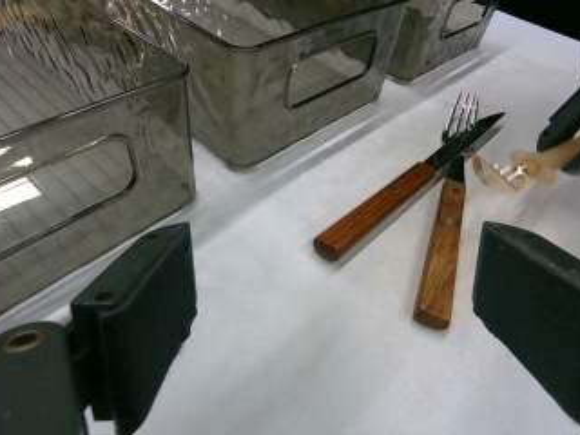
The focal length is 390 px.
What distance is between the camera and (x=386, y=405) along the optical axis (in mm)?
154

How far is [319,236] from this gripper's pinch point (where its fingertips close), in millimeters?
84

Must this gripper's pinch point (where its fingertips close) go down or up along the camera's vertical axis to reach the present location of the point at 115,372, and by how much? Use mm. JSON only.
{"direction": "down", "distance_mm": 18}

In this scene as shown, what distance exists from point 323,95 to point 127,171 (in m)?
0.128

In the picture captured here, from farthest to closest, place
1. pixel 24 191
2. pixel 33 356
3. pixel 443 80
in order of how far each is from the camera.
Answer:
pixel 443 80
pixel 24 191
pixel 33 356

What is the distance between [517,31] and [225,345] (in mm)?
491

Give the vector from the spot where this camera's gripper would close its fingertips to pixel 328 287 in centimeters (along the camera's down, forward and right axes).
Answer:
(2.6, 7.6, 0.5)

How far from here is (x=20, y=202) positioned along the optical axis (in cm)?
18.2

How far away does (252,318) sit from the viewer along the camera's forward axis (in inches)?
6.89

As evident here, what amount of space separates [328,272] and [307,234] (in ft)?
0.086

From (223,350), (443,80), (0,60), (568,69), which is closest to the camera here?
(223,350)

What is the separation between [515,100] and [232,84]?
0.882 feet

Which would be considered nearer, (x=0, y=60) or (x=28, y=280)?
(x=28, y=280)

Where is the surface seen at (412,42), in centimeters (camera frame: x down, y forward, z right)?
(-14.1, 31.3, 9.9)

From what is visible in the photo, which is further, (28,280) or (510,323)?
(28,280)

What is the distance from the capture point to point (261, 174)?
0.240 m

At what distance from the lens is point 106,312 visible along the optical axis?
0.209ft

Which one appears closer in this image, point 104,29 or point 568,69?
point 104,29

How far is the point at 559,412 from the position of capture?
15.7 cm

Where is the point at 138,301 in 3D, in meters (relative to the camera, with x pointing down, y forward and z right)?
(0.015, 0.069, -0.026)

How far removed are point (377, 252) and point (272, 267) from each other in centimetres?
5.7

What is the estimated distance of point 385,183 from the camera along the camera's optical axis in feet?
0.805

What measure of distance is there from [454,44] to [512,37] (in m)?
0.137

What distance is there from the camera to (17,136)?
0.417 feet

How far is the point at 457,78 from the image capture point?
0.354m

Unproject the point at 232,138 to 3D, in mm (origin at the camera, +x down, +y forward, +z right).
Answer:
(-44, 223, -32)

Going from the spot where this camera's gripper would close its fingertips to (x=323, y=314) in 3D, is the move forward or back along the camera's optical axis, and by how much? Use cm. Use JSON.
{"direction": "forward", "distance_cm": 6.7}
